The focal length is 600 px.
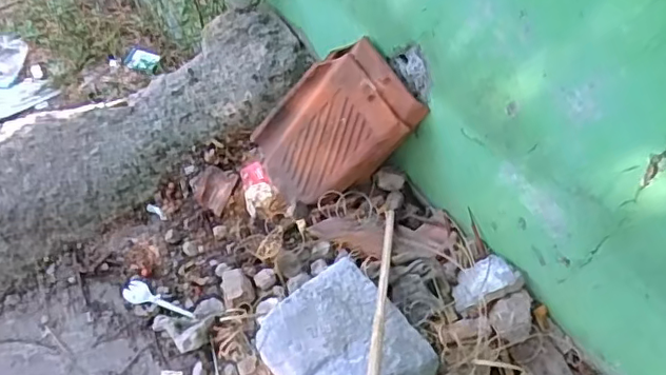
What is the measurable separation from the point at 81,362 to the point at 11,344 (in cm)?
12.8

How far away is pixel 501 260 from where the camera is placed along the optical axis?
3.269ft

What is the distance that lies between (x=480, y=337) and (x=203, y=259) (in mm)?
496

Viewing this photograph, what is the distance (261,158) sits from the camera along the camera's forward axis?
3.996ft

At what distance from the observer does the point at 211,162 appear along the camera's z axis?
1174 millimetres

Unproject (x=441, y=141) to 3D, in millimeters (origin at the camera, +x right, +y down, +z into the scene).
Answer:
(186, -79, 1029)

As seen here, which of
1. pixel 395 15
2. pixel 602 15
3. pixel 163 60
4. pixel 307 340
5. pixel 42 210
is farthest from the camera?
pixel 163 60

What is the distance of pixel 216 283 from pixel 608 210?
2.079ft

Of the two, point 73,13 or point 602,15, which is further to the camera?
point 73,13

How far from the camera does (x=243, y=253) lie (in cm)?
106.1

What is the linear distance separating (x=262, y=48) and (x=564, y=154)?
70.7 centimetres

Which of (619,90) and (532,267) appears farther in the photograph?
(532,267)

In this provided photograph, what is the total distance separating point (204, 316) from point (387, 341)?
30.9 cm

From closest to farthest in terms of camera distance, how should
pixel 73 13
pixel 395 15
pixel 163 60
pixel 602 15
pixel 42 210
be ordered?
pixel 602 15, pixel 395 15, pixel 42 210, pixel 163 60, pixel 73 13

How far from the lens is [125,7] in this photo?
91.86 inches

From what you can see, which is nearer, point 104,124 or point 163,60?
point 104,124

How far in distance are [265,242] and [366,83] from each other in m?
0.328

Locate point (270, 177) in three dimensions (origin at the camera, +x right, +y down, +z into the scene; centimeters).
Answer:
(-12.6, -2.0, 119.4)

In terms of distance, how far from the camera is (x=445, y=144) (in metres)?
1.020

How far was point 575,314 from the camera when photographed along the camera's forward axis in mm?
940

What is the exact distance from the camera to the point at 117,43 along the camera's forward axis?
2027 mm

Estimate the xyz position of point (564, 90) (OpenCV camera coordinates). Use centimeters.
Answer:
(29.4, -12.4, 75.7)

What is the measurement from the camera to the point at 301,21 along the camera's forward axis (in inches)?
49.94
